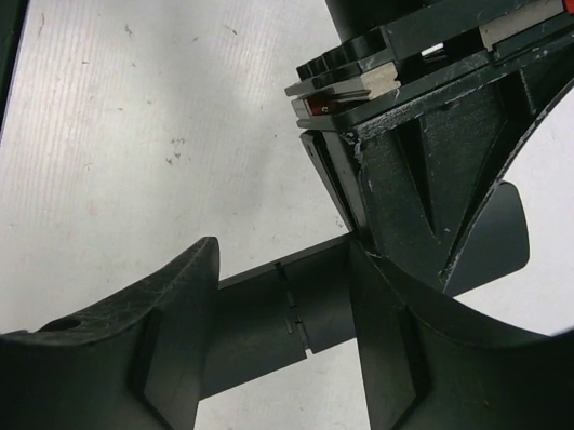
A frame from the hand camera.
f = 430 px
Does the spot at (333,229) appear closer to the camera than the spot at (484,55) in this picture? No.
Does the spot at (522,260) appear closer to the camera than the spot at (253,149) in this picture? Yes.
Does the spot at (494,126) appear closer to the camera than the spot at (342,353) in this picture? Yes.
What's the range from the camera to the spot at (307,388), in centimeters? Roughly 38.3 cm.
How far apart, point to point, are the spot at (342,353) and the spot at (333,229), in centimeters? Roughly 11.4 cm.
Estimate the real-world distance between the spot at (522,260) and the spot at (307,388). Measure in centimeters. Roughly 26.8 cm.
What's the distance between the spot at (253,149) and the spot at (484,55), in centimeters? Roughly 24.2 cm.
